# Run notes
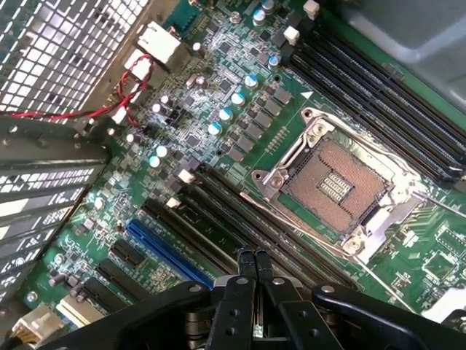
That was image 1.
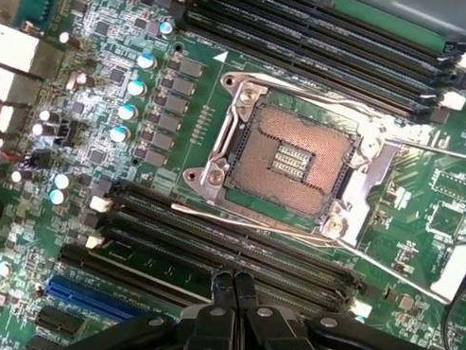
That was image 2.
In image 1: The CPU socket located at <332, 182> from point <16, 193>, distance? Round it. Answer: About 19 centimetres.
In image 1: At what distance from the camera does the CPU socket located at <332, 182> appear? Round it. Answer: About 20 centimetres.
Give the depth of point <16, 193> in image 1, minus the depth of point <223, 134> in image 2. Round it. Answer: -5 centimetres.
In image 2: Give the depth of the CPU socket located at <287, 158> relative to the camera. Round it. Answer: About 21 centimetres.
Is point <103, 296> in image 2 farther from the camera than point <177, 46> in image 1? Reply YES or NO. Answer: YES.
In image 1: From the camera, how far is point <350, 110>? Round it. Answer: About 19 centimetres.
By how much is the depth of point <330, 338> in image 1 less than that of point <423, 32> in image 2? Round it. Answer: 13 centimetres.
